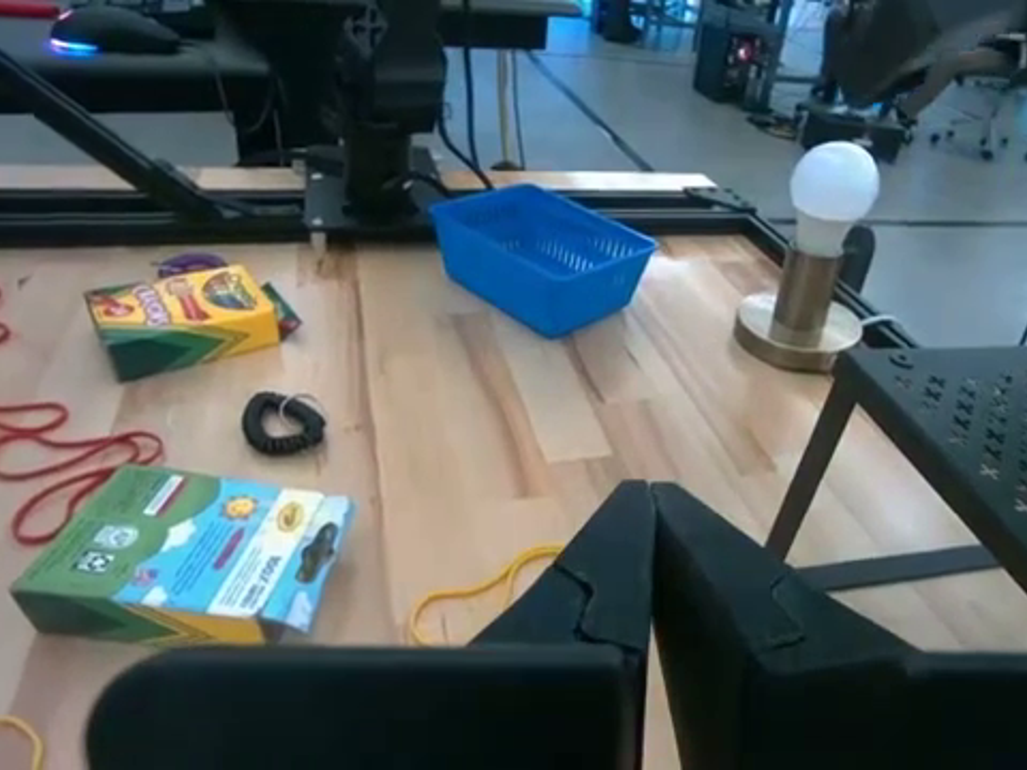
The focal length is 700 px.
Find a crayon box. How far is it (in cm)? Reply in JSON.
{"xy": [182, 557], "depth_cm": 28.6}
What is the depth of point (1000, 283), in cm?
287.8
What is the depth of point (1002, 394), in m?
0.26
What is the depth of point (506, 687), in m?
0.03
